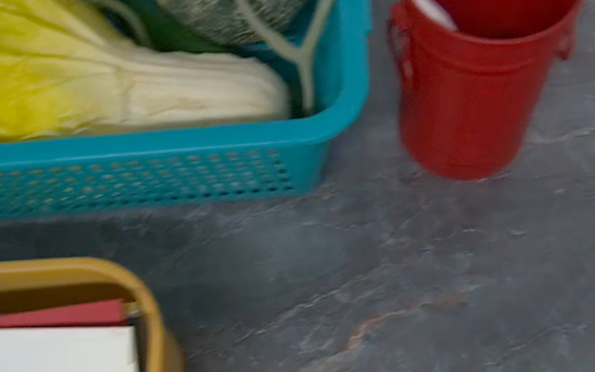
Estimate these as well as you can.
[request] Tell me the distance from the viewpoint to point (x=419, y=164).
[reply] approximately 13.7 inches
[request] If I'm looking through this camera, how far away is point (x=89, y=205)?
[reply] approximately 13.7 inches
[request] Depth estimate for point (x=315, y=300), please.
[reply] approximately 12.2 inches
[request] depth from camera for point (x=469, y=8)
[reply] approximately 12.9 inches
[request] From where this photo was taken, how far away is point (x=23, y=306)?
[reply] approximately 11.3 inches
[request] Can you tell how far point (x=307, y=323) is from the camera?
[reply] approximately 12.0 inches
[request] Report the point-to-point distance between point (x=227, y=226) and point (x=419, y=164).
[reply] approximately 5.5 inches
